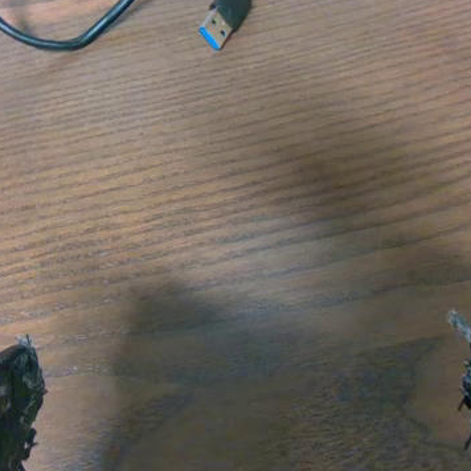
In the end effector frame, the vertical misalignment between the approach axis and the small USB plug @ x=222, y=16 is 7.9 centimetres up.
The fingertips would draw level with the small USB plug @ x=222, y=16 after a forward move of 13.6 centimetres.
